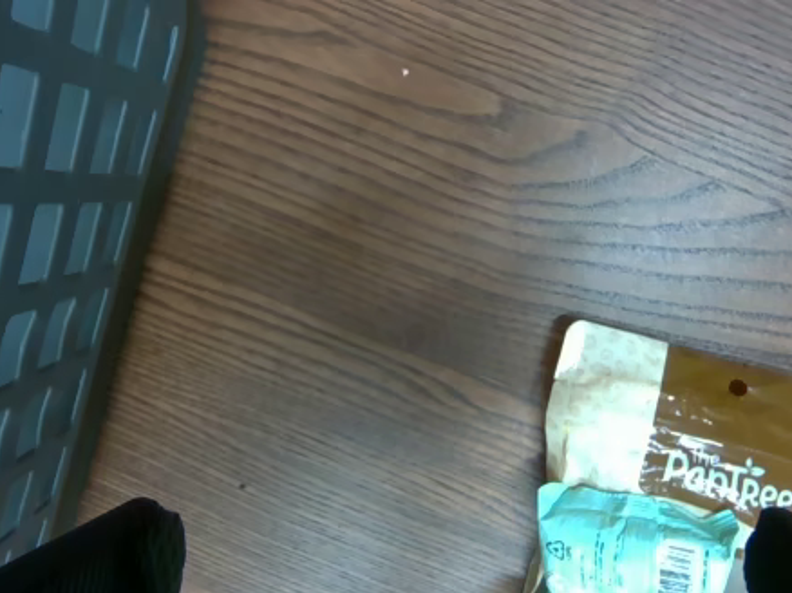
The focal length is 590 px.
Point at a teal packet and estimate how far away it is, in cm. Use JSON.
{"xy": [637, 554], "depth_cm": 23.6}
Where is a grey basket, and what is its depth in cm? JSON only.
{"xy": [29, 91], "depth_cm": 15.0}
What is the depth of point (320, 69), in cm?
25.8
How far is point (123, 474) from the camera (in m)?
0.30
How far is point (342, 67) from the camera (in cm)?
25.7
